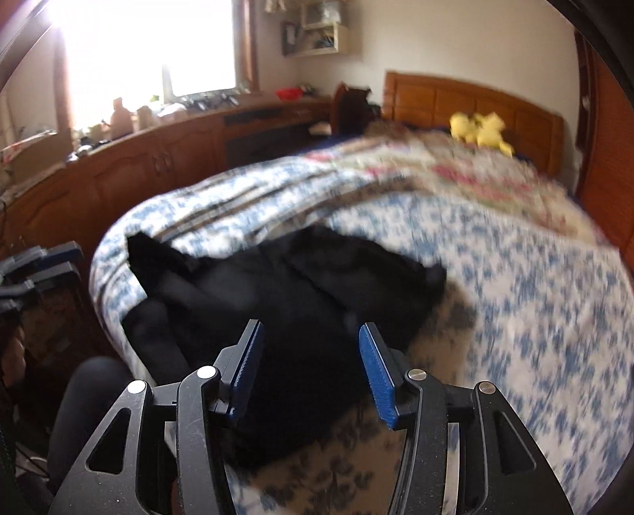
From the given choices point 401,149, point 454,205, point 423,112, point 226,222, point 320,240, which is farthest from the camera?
point 423,112

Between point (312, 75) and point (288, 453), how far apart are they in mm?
2521

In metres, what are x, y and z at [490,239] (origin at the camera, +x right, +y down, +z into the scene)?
(0.395, -0.043, 0.455)

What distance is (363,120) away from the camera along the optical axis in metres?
1.443

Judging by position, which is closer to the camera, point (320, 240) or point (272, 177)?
point (320, 240)

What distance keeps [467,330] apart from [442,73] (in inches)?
76.50

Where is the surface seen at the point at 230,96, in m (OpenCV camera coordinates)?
(-0.532, -1.009, 1.227)

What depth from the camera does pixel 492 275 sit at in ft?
1.180

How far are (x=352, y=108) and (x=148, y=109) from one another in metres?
1.177

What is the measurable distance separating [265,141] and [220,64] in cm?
84.1

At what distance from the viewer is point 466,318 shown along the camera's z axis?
29.2 cm

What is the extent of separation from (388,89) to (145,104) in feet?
5.531

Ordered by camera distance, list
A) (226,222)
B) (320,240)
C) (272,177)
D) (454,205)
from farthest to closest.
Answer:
(272,177), (454,205), (226,222), (320,240)

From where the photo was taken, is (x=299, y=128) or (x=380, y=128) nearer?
(x=380, y=128)

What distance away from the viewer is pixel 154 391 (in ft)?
0.200

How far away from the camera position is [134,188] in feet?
2.735

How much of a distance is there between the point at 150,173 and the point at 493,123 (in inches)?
78.56

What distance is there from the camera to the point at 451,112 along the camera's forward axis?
1340mm

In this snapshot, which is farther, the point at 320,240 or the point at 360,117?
the point at 360,117

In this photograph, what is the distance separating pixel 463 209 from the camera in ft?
1.878

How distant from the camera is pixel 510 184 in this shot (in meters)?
0.849

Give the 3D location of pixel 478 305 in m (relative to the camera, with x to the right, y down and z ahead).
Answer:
(0.246, 0.071, 0.309)

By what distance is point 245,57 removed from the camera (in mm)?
1396
